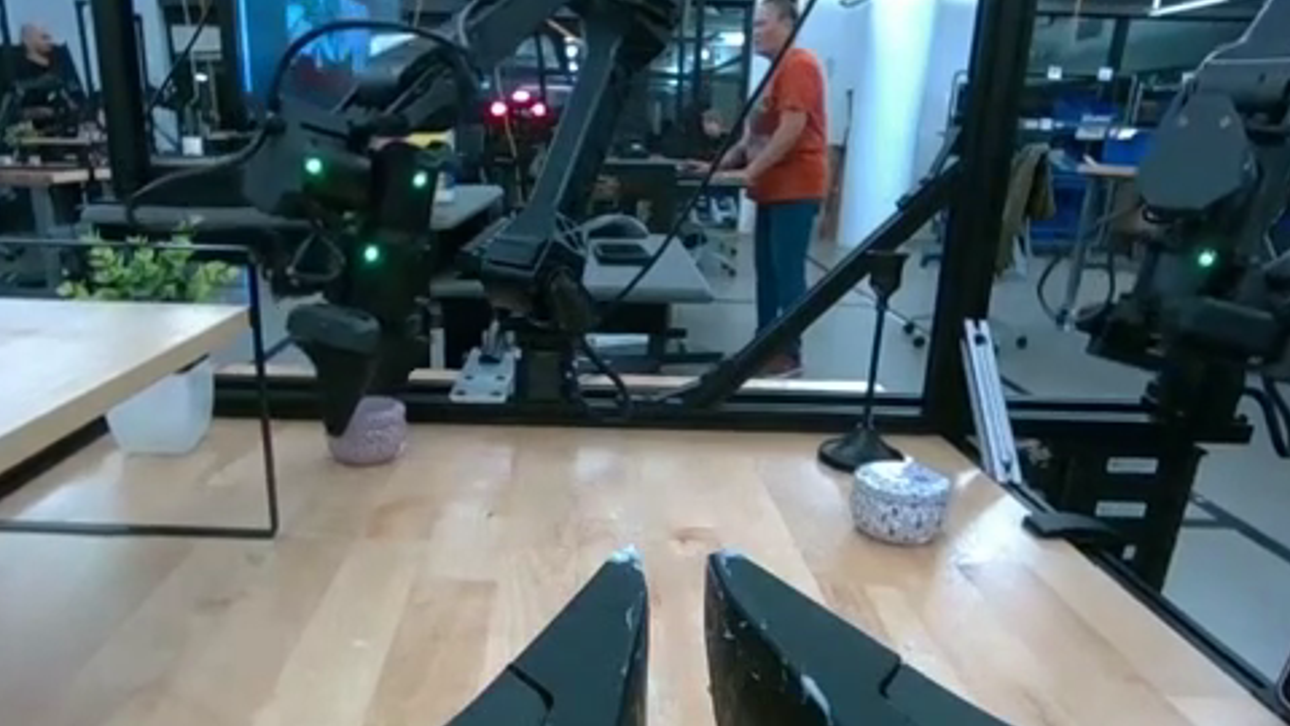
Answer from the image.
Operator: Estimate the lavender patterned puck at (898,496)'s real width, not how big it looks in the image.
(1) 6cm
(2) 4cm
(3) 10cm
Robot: 1
